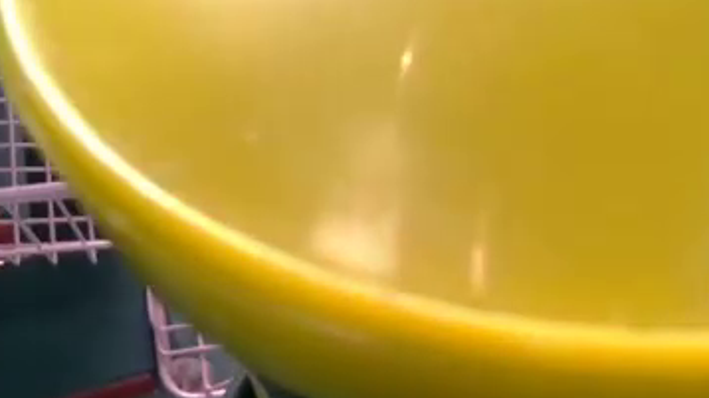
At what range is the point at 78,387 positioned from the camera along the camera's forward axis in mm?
926

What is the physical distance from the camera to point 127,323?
0.957 metres

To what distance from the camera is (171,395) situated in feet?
3.005

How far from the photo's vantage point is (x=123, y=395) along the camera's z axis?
940mm

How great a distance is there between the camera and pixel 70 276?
38.64 inches
